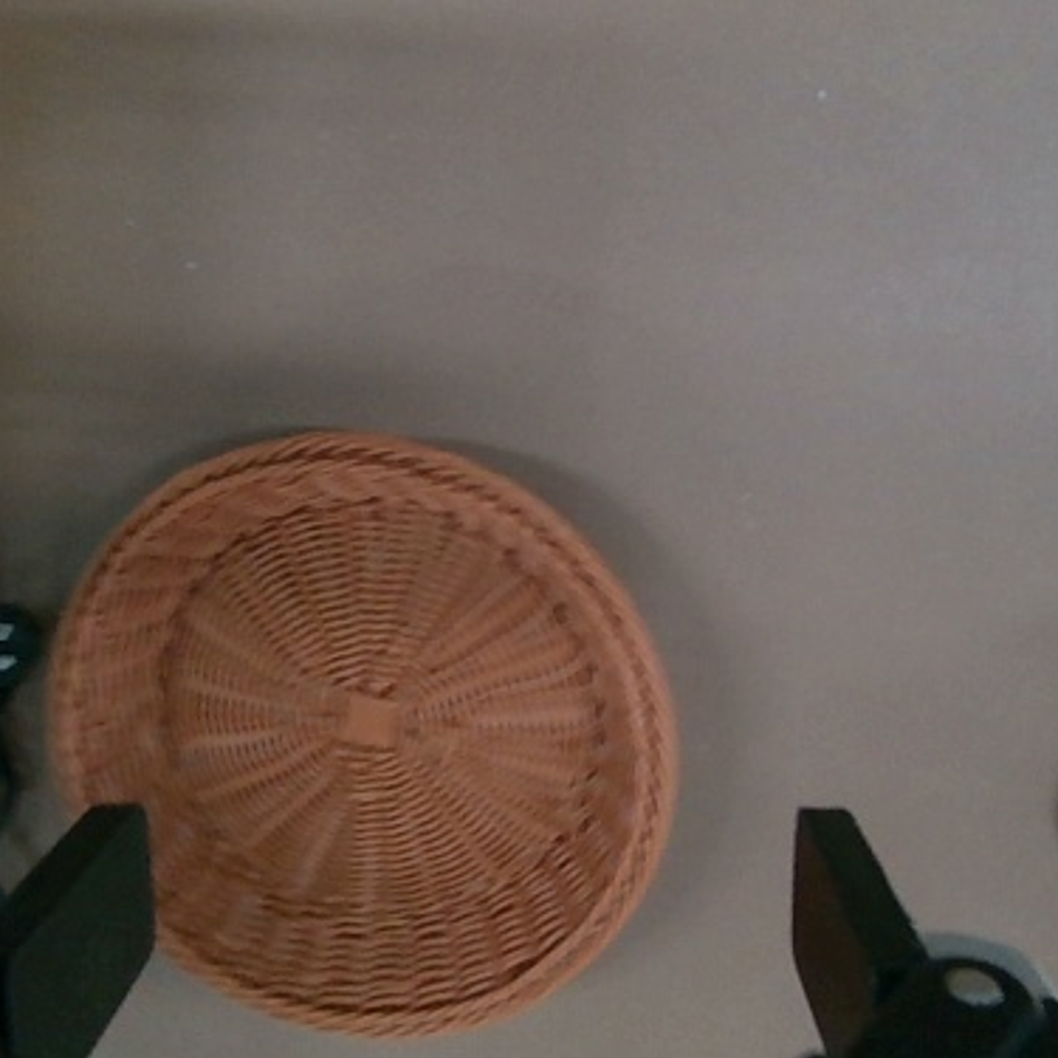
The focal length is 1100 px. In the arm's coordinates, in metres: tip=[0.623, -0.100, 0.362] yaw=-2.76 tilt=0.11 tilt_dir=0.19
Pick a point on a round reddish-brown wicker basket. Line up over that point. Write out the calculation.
Round reddish-brown wicker basket: pixel (371, 684)
Where the gripper would land: (614, 466)
Error right in the picture ≈ -0.118 m
Error up in the picture ≈ -0.106 m
Picture right, in the arm's axes = (cos(yaw), sin(yaw)) = (cos(-2.76), sin(-2.76)) = (-0.928, -0.372)
Picture up, in the arm's axes = (-sin(yaw), cos(yaw)) = (0.372, -0.928)
Move = error right × picture right + error up × picture up = -0.118 × (-0.928, -0.372) + (-0.106) × (0.372, -0.928) = (0.070, 0.142) m
New position = tip + move = (0.623, -0.100) + (0.070, 0.142) = (0.693, 0.042) m
Distance to move = √(0.070² + 0.142²) = 0.158 m
Lined up to begin with (within 0.02 m)? 0.158 ≥ 0.02, so no
